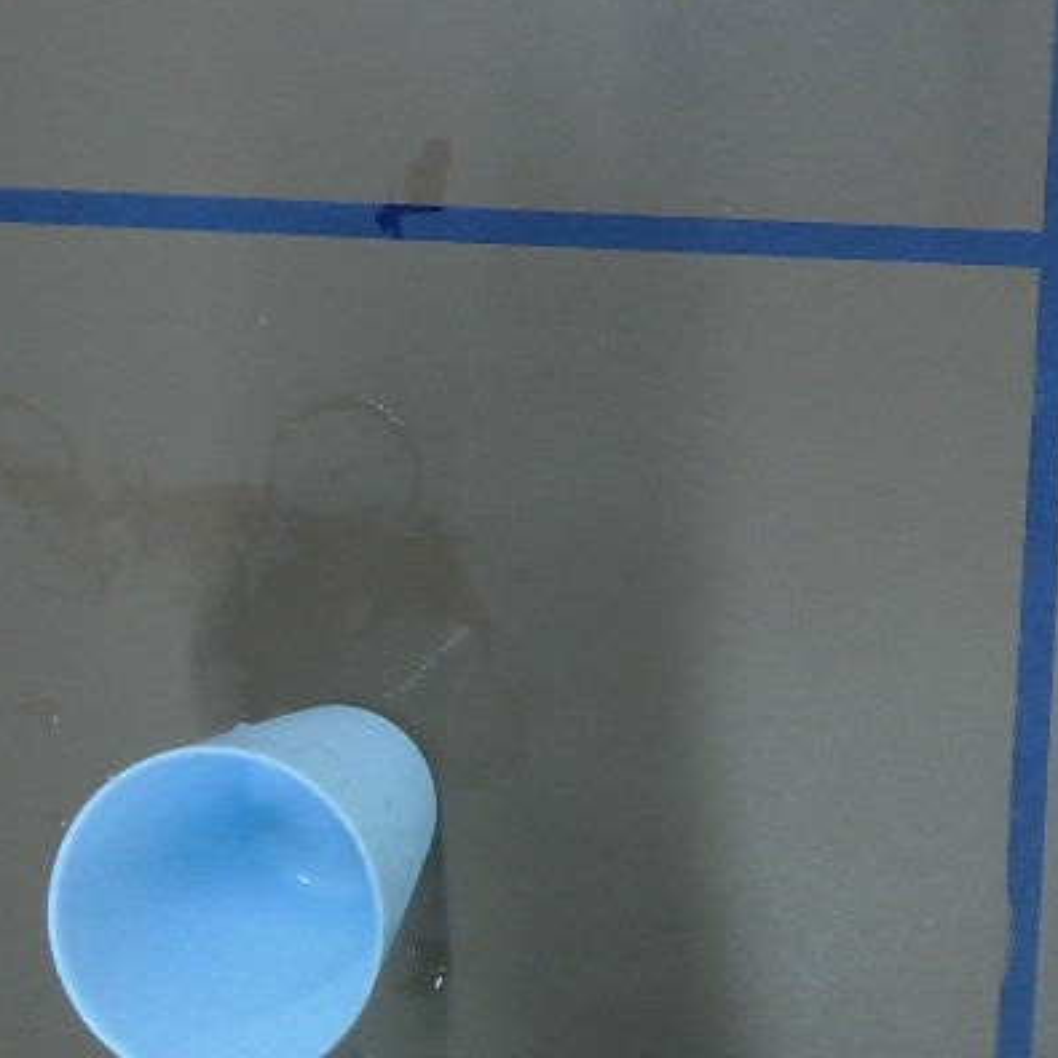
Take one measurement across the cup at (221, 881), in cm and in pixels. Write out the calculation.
True span ≈ 8.0 cm
Edge pixels: (52, 881), (413, 881)
Apparent span = 413 − 52 = 361 px
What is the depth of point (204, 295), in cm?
35.9
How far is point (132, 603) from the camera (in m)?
0.362
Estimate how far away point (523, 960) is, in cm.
35.8
